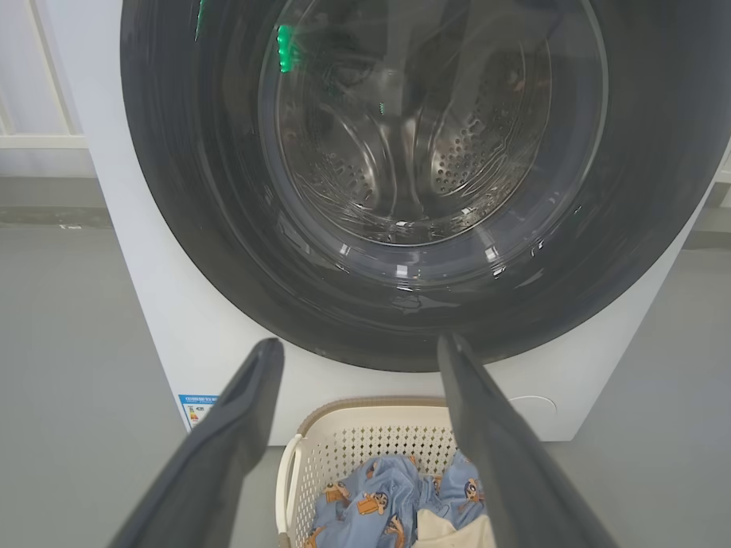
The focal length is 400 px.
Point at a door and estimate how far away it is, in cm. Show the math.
Location: (659, 198)
Endpoints: (149, 186), (707, 186)
Span in pixels = 707 - 149 = 558 px
True span ≈ 45.9 cm
Distance from the camera = focal length * true span / span in pixels = 400 * 45.9 / 558 = 32.9 cm
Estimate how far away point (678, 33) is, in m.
0.265
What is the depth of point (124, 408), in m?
0.624
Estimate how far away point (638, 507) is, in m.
0.525
